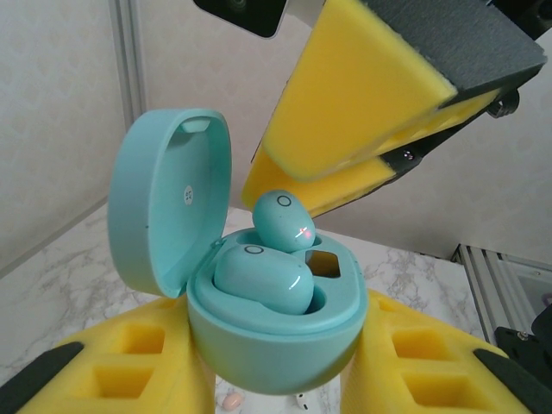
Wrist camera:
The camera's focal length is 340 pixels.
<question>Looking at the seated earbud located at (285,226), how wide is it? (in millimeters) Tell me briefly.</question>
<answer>For the seated earbud located at (285,226), the width is 15 millimeters.</answer>
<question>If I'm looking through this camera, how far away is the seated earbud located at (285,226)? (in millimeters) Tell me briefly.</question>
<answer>The camera is separated from the seated earbud located at (285,226) by 87 millimeters.</answer>
